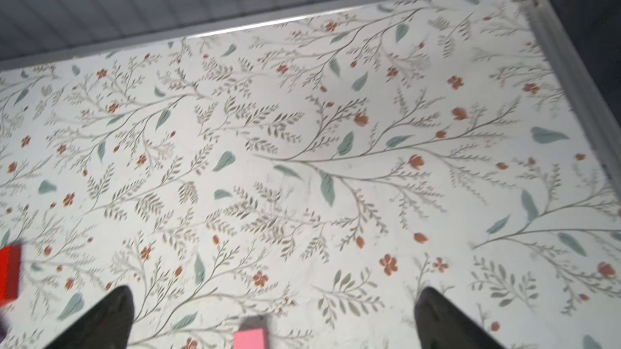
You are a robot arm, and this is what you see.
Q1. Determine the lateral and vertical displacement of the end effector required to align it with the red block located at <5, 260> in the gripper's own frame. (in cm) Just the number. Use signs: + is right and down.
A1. (-32.8, 18.7)

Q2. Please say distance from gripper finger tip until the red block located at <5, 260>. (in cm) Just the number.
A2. 41.9

